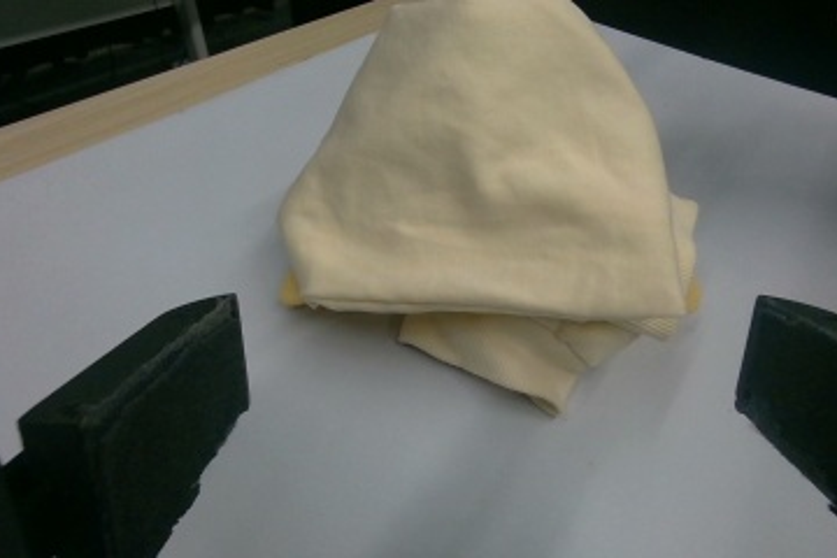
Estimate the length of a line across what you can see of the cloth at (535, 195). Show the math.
Physical size ≈ 16.1 cm
Edges: (338, 116), (694, 260)
Size in pixels = √((694 - 338)² + (260 - 116)²) = 384 px
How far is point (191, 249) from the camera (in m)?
0.257
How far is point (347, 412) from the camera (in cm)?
20.5
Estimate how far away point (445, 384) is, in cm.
21.8
